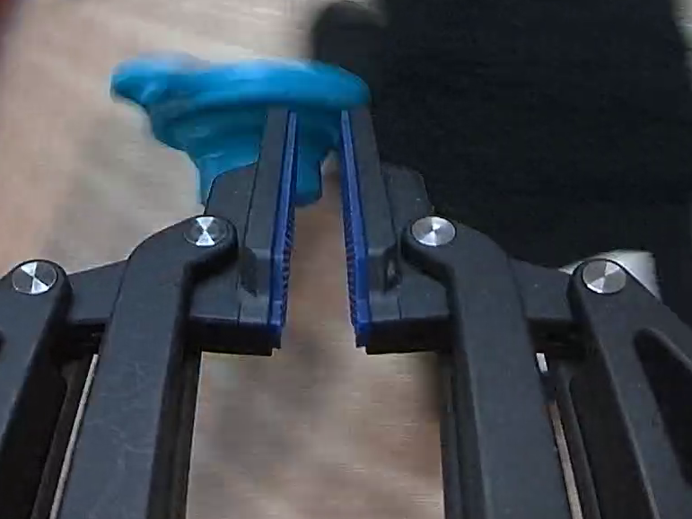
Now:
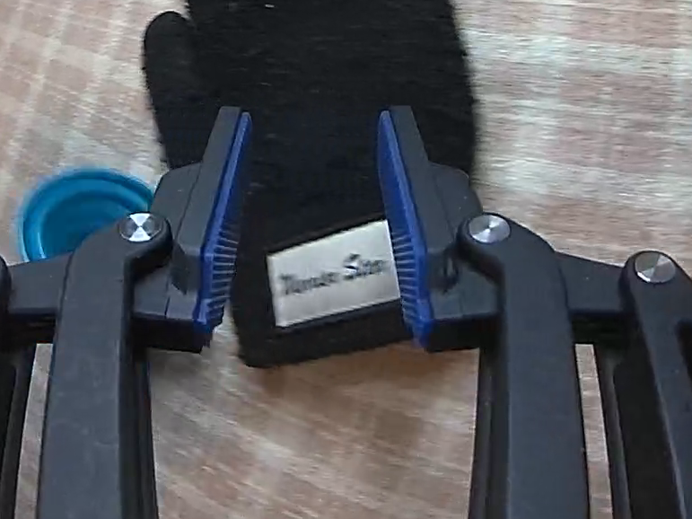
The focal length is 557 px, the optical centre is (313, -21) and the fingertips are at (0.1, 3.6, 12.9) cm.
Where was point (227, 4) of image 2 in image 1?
out of view
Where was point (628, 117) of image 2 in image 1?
out of view
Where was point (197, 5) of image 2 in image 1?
out of view
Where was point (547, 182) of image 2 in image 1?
out of view
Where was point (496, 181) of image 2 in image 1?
out of view
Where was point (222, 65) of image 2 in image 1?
[413, 61]
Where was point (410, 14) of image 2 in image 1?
[629, 5]
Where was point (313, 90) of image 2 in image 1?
[517, 89]
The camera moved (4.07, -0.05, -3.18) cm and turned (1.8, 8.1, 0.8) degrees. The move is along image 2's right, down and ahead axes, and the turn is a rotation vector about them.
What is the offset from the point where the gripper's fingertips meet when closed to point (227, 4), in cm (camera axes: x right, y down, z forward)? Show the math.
In image 1: out of view, so can't triangulate
Depth ≈ 20.3 cm
Right of the camera = (x - centre x) · depth / focal length = (227 - 313) · 20.3 / 557 = -3.1 cm
Down from the camera = (y - centre y) · depth / focal length = (4 - (-21)) · 20.3 / 557 = 0.9 cm
From the fingertips = (right, down, depth) - fingertips = (-3.1, 0.9, 20.3) - (0.1, 3.6, 12.9) = (-3.2, -2.7, 7.4) cm
Between the fingers? no
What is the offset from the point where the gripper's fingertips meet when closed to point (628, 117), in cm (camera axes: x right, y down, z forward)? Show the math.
In image 1: out of view, so can't triangulate
Depth ≈ 14.6 cm
Right of the camera ≈ 9.6 cm
Down from the camera ≈ 4.2 cm
From the fingertips = (right, down, depth) - fingertips = (9.6, 4.2, 14.6) - (0.1, 3.6, 12.9) = (9.5, 0.6, 1.7) cm
Between the fingers? no
